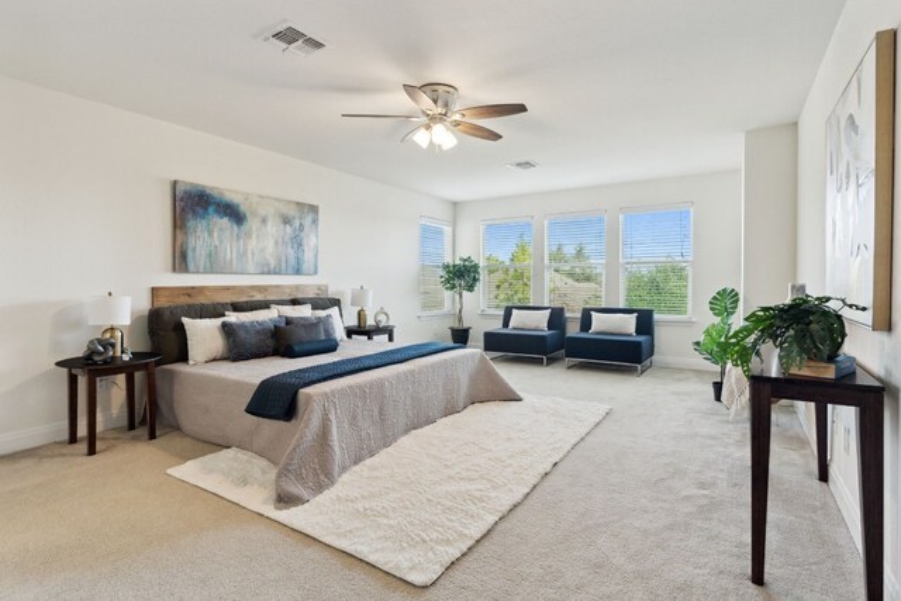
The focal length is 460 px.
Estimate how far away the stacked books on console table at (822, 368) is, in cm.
177.7
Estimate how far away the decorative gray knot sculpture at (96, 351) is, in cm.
333.8
